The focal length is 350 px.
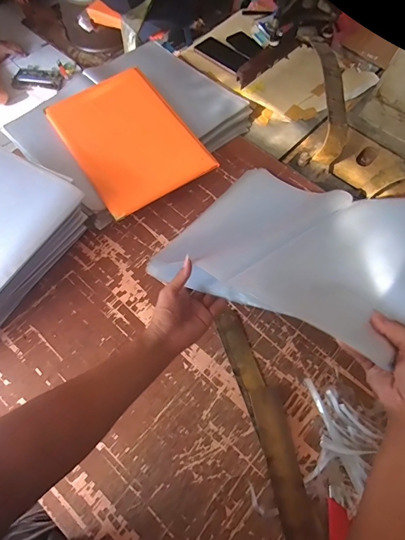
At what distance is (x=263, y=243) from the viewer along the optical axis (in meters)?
0.559

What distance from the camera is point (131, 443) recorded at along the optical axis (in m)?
0.558

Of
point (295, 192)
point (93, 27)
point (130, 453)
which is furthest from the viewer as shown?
point (93, 27)

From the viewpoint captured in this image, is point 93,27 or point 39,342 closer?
point 39,342

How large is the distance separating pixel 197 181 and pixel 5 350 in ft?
1.677

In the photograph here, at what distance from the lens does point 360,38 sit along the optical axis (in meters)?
1.028

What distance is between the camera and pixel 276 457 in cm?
55.1

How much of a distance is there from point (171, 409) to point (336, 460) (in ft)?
0.898

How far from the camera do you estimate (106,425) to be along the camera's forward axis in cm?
42.6

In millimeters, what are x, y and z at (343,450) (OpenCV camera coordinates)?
(218, 279, 537)

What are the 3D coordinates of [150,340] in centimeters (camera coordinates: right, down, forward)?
(-7.4, 9.9, 49.1)

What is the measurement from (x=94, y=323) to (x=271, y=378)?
13.03 inches

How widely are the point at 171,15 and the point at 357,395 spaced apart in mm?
2034

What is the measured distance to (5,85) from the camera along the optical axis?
222.2 cm

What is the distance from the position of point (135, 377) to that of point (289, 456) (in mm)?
288

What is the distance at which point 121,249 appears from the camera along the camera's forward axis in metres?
0.706

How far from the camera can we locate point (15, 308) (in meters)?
0.647

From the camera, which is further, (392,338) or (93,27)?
(93,27)

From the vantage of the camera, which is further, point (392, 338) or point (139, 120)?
point (139, 120)

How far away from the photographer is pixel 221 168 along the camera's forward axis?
0.804 m

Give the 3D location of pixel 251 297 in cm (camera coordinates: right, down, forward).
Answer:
(6.7, 3.8, 47.8)

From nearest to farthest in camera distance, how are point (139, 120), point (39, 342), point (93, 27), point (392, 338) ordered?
1. point (392, 338)
2. point (39, 342)
3. point (139, 120)
4. point (93, 27)

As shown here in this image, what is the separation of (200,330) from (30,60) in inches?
103.78
